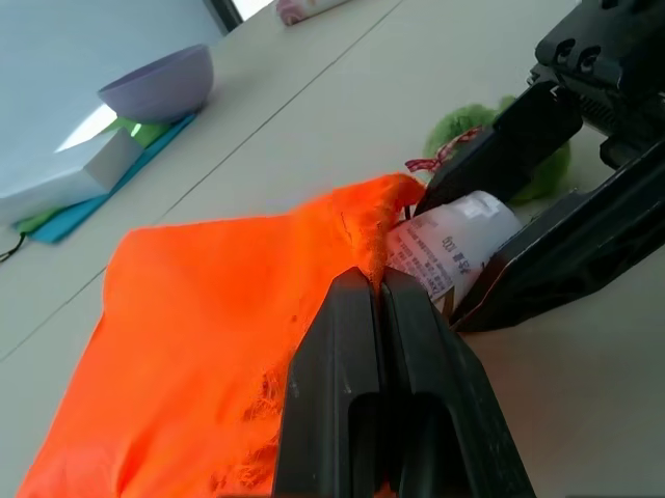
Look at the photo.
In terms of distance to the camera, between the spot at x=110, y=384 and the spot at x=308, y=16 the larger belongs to the spot at x=308, y=16.
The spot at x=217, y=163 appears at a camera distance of 33.9 cm.
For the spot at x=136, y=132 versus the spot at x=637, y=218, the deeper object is the spot at x=136, y=132.
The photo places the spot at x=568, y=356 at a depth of 12.1 cm.
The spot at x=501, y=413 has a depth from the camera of 5.9 cm.
